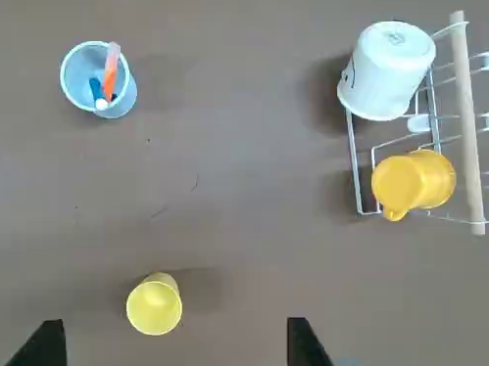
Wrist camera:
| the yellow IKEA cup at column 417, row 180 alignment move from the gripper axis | right by 254mm, up by 31mm |
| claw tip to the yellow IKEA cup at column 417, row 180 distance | 377mm |
